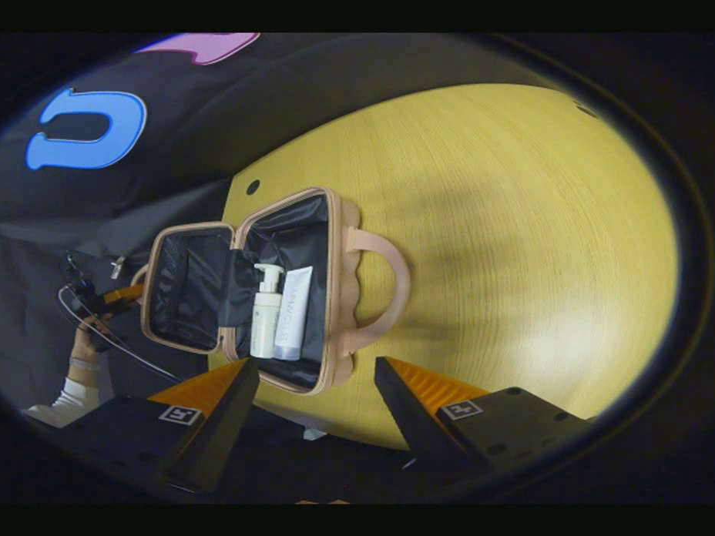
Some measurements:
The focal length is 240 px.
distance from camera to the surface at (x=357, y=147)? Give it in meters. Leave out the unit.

0.38

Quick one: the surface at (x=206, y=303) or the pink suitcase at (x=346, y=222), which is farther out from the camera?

surface at (x=206, y=303)

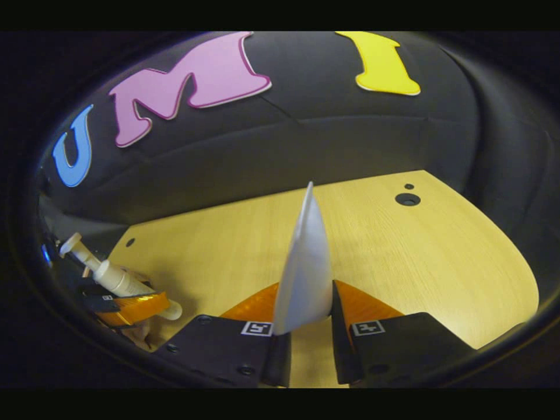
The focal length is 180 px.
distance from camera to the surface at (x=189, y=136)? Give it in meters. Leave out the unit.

0.32

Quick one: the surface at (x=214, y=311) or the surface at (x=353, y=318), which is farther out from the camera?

surface at (x=214, y=311)

